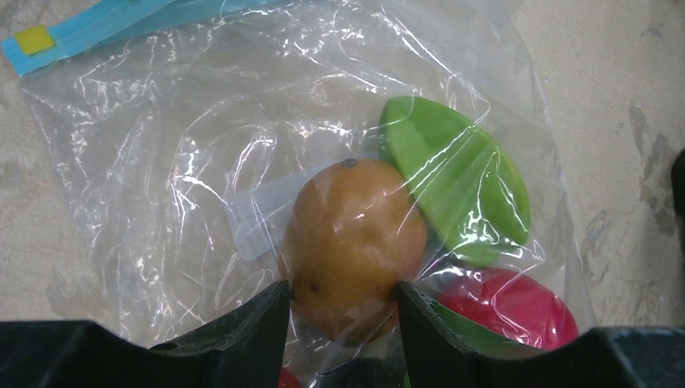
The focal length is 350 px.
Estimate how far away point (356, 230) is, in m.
0.133
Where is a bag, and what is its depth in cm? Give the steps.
Position in the image: (300, 141)
Edges: (73, 218), (554, 143)
Size in pixels = √((554 − 73)² + (218 − 143)²) = 487 px
Physical size ≈ 27.6 cm
Distance = focal length × physical size ÷ size in pixels = 350 × 27.6 ÷ 487 = 19.8 cm
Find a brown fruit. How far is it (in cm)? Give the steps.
Position in the image: (353, 246)
Edges: (325, 333), (381, 161)
Size in pixels = √((381 − 325)² + (333 − 161)²) = 181 px
Physical size ≈ 7.3 cm
Distance = focal length × physical size ÷ size in pixels = 350 × 7.3 ÷ 181 = 14.1 cm
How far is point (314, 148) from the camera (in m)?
0.194
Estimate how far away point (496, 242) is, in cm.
16.0
